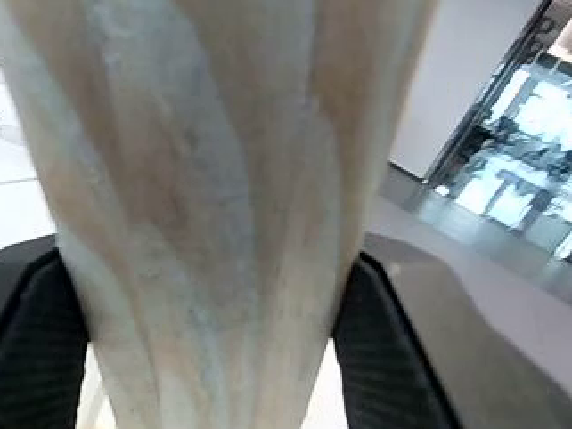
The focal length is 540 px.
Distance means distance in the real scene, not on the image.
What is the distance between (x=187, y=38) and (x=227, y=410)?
0.211 ft

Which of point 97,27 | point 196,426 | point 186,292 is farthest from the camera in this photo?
point 196,426

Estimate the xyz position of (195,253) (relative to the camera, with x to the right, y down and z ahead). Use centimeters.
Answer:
(-1.2, 0.5, 7.0)

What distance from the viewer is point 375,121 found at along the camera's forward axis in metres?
0.065

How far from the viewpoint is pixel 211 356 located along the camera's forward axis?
0.083m

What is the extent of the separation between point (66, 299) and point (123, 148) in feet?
0.092

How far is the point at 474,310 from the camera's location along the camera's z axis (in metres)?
0.069

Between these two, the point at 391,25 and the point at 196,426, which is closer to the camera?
the point at 391,25

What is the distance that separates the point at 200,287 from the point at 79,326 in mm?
22

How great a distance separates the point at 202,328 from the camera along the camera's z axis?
3.10 inches

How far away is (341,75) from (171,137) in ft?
0.066

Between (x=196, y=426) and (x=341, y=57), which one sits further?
(x=196, y=426)

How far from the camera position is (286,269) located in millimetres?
74

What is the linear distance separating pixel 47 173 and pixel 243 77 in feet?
0.087

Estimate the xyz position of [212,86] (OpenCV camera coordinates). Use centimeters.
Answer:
(-0.8, -1.4, 5.8)

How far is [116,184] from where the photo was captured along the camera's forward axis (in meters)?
0.063

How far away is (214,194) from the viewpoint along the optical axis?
0.065 meters

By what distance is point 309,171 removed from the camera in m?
0.066

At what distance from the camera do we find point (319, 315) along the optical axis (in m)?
0.084

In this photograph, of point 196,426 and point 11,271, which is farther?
point 196,426

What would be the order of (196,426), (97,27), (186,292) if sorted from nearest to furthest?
(97,27), (186,292), (196,426)

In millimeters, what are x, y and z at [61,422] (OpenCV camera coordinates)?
(-32, 30, 73)
